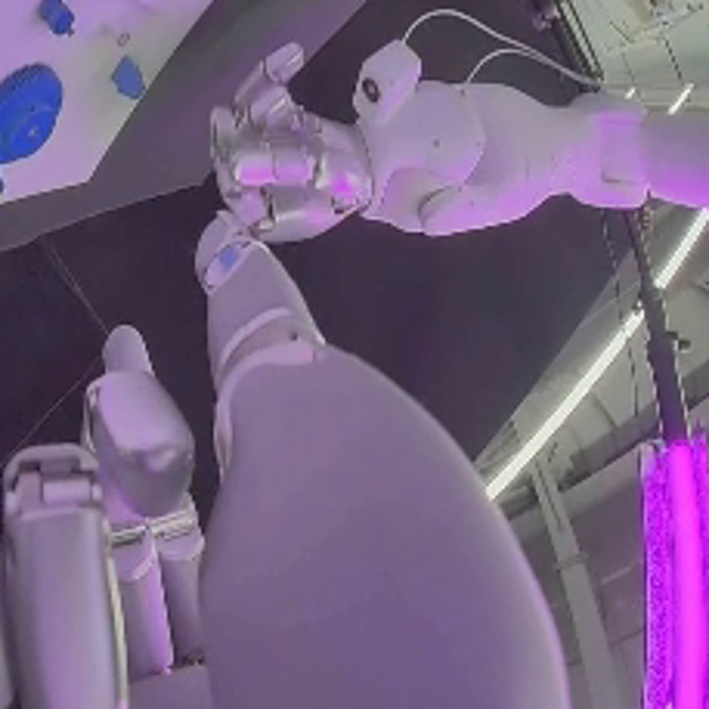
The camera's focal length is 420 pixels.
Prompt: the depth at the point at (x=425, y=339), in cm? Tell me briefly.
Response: The depth of the point at (x=425, y=339) is 119.3 centimetres.

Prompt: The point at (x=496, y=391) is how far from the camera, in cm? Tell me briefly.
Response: The distance from the camera to the point at (x=496, y=391) is 132.9 centimetres.

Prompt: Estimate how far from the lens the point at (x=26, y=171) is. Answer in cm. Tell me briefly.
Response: Looking through the camera, the point at (x=26, y=171) is about 24.4 centimetres away.

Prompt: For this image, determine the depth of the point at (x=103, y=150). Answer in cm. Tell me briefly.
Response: The point at (x=103, y=150) lies at roughly 33.8 centimetres from the camera.

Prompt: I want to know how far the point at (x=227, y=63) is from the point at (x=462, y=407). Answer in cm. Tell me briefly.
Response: The Euclidean distance from the point at (x=227, y=63) to the point at (x=462, y=407) measures 105.3 centimetres.

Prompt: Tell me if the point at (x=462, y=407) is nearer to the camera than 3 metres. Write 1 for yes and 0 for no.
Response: 1

